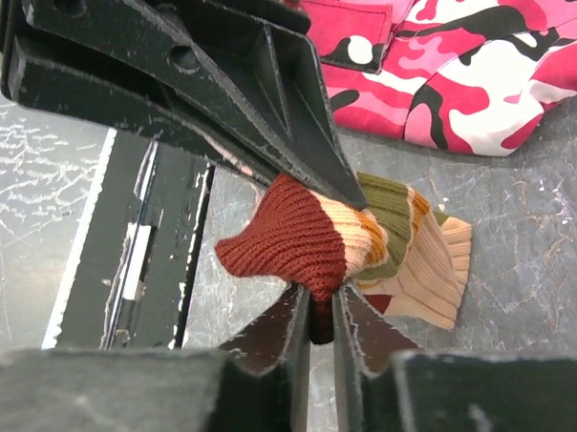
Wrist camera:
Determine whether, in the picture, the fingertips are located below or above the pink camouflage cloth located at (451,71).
below
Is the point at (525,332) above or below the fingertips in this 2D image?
below
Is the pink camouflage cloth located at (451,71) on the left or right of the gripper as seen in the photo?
right
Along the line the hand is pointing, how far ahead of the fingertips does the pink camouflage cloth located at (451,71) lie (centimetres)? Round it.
24
